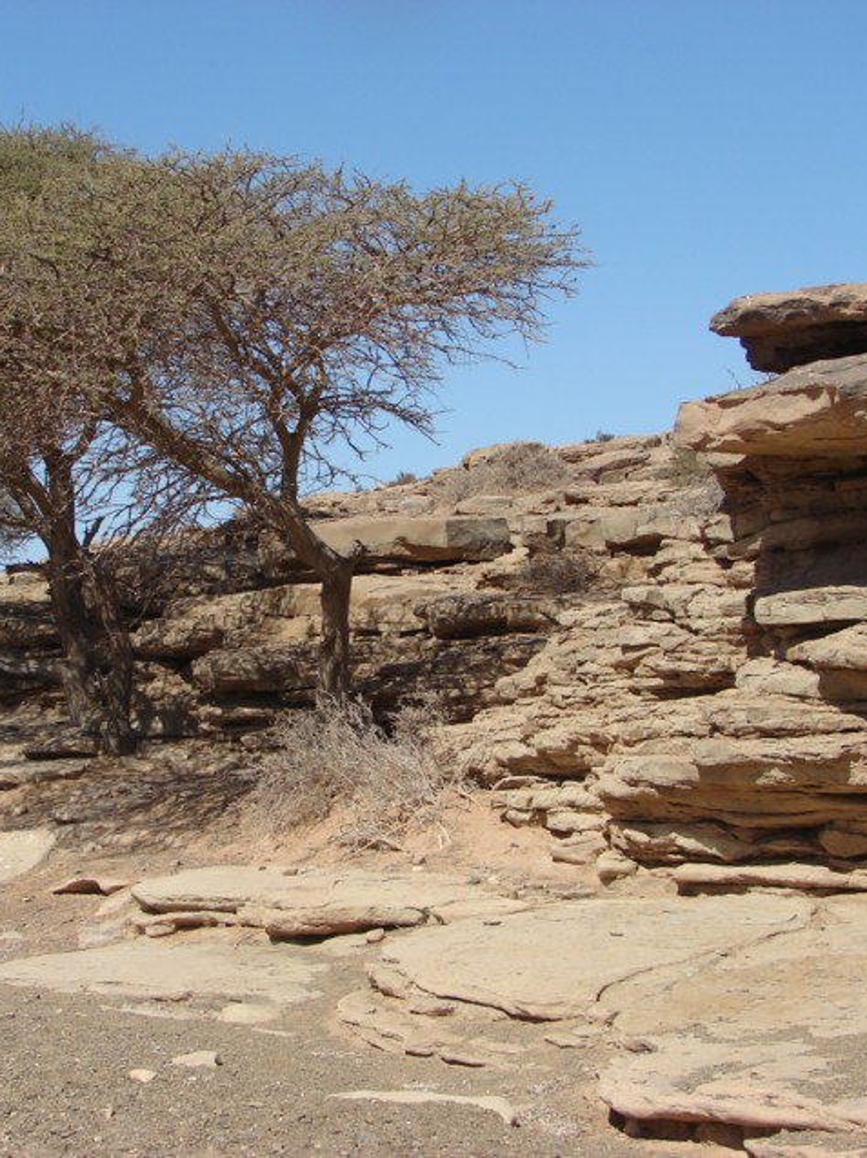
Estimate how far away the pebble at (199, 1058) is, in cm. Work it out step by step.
Edge pixels: (170, 1060), (221, 1060)
Real size ≈ 20.7 cm
Size in the image = 221 - 170 = 51 px
Focal length ≈ 1410 px
Distance = focal length · real size / size in the image = 1410 · 20.7 / 51 = 572.3 cm
